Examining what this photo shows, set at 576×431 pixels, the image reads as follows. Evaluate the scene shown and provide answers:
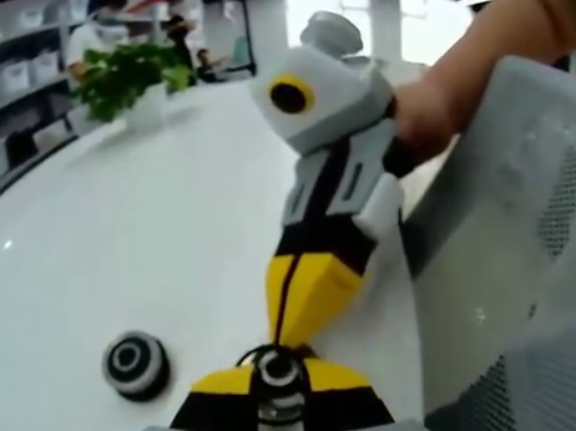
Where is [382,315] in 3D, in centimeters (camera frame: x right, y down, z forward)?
(6.3, 6.4, 15.7)

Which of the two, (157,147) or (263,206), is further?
(157,147)

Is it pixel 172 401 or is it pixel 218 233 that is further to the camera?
pixel 218 233

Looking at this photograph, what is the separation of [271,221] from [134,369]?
0.571 ft

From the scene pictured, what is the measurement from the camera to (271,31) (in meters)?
3.908

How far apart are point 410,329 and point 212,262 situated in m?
0.158

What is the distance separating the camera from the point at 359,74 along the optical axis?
0.128 metres

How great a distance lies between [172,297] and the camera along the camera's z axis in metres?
0.178

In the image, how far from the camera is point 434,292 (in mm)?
192

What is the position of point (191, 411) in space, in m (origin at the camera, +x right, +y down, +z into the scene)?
(-0.029, 0.059, 0.061)

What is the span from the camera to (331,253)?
112 mm

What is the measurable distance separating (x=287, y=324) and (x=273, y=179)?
0.226 meters

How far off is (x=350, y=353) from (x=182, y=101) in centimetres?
121.8

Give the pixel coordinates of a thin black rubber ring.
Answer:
(247, 356)

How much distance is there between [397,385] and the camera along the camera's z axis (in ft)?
0.383

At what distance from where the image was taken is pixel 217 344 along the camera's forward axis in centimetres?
14.6

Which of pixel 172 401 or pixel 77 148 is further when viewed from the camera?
pixel 77 148

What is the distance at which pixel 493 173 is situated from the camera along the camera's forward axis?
0.158 m
